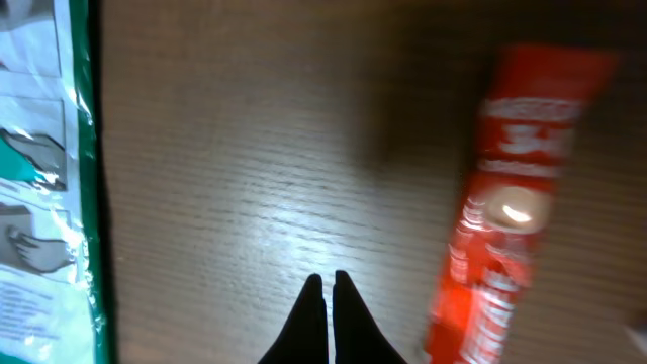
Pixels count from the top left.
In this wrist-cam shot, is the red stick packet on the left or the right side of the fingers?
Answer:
Right.
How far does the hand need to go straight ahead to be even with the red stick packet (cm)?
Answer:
Approx. 3.1 cm.
